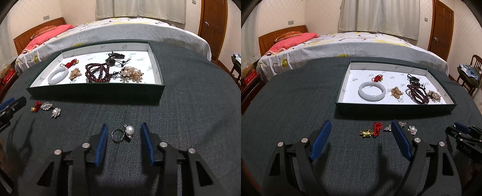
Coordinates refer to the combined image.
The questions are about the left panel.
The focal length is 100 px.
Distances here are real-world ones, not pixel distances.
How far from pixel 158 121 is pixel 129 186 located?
9.4 cm

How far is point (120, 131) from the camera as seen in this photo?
0.124 m

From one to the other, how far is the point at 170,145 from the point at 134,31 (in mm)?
539

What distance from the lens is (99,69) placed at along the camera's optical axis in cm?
22.4

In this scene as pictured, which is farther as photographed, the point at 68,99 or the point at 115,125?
the point at 68,99

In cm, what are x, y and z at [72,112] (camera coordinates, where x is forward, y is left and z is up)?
(15.2, 8.2, -2.4)

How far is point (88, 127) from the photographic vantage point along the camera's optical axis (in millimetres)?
132

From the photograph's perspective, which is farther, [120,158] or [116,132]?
[116,132]

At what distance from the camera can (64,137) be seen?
0.122 m

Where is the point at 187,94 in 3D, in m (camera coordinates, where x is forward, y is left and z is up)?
(0.156, -0.126, 0.008)

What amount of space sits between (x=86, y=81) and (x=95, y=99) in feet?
0.196

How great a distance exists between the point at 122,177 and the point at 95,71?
0.692 ft

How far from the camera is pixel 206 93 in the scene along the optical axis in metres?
0.153

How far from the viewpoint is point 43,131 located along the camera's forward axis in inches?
5.08

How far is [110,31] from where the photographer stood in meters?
0.458

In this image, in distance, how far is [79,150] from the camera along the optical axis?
0.214ft

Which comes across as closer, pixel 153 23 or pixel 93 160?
pixel 93 160
